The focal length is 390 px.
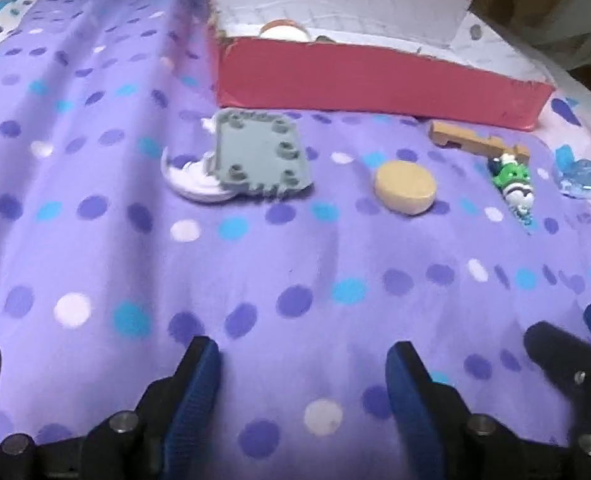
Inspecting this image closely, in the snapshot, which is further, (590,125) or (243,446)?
(590,125)

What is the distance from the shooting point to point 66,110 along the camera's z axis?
17.6cm

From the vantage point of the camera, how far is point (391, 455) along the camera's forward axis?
4.11 inches

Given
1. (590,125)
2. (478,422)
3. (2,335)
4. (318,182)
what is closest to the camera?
(478,422)

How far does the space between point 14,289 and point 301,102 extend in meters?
0.190

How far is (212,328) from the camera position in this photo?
4.90 inches

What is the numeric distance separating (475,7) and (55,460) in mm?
1056

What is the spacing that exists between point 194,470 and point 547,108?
0.406 meters

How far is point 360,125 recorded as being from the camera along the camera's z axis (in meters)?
0.230

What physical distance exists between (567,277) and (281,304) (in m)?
0.161

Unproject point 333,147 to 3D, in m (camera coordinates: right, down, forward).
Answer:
(0.021, -0.051, 0.208)

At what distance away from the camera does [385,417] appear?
0.113m

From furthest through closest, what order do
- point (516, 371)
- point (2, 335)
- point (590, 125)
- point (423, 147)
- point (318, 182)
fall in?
point (590, 125), point (423, 147), point (318, 182), point (516, 371), point (2, 335)

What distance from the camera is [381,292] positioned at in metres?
0.146

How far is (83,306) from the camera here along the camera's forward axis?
0.110 m

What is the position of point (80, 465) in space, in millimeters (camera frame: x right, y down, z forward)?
(-43, 44, 58)

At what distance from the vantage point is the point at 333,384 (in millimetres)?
118

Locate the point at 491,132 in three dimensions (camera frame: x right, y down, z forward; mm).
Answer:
(153, -86, 269)

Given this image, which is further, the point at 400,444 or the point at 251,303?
the point at 251,303

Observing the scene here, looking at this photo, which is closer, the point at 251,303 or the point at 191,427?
the point at 191,427

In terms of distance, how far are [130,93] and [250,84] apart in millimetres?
71

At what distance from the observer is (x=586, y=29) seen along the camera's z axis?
432mm

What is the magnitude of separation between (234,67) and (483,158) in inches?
6.76
